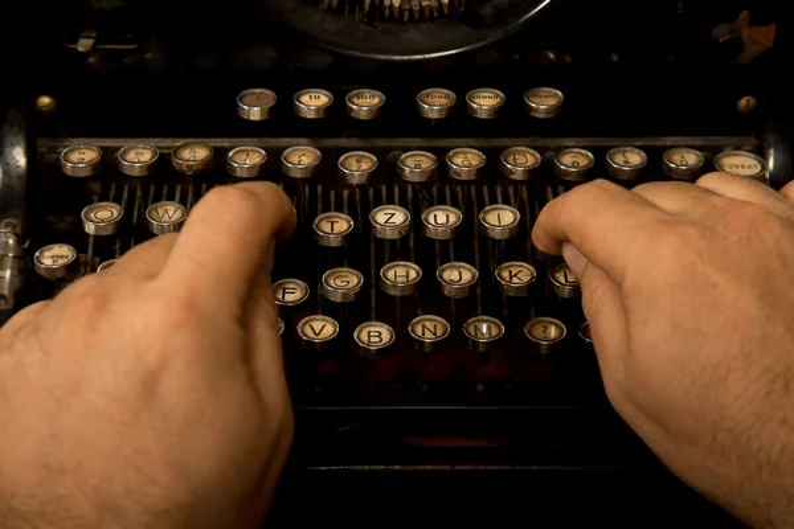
The maximum extent of the typewriter key seen at (741, 164) is roughly 0.7 in.
By my estimate, the typewriter keyboard seen at (384, 234) is 18.8 in from the camera.
The photo places the typewriter key seen at (741, 164) at a depth of 19.5 in.
From one end to the other, the typewriter keyboard seen at (384, 234) is roughly 9.5 in.
